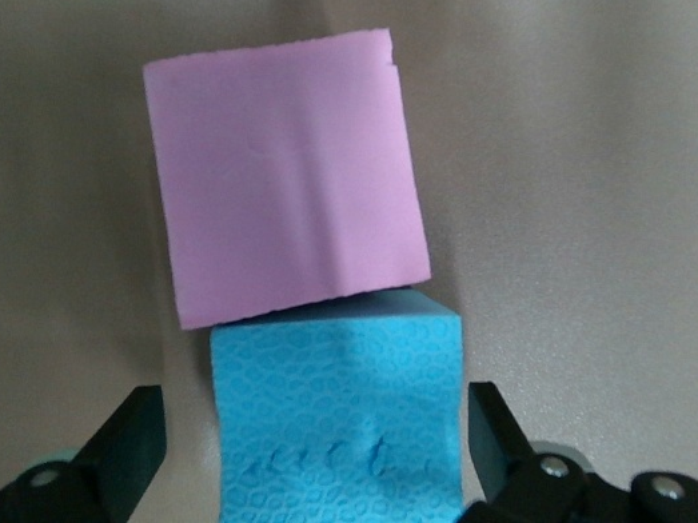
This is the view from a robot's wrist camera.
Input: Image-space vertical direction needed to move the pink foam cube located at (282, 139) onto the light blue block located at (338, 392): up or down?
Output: down
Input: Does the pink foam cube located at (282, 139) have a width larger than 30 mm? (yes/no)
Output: yes
